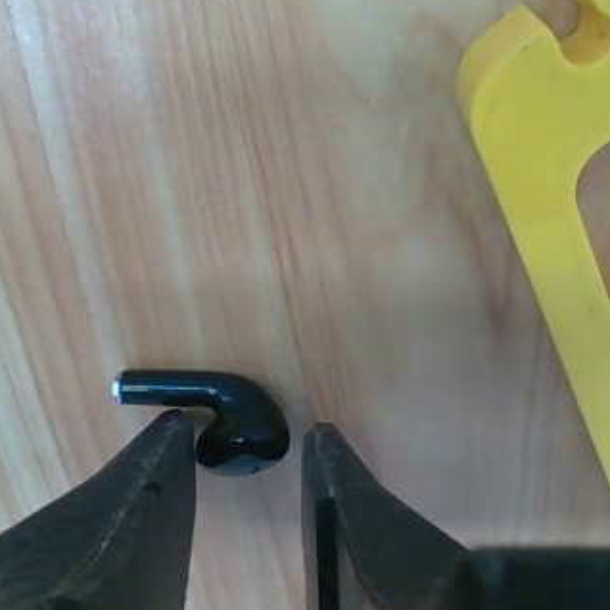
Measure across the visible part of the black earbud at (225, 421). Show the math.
Real size ≈ 2.7 cm
Edges: (157, 370), (277, 460)
Size in pixels = √((277 − 157)² + (460 − 370)²) = 150 px
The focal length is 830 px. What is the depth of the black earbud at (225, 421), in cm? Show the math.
Distance from the camera = focal length × real size / size in pixels = 830 × 2.7 / 150 = 14.9 cm
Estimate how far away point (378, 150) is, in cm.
12.5
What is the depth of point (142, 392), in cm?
14.6
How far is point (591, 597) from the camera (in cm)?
3.3
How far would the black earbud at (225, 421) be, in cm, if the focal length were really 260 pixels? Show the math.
Distance from the camera = focal length × real size / size in pixels = 260 × 2.7 / 150 = 4.7 cm
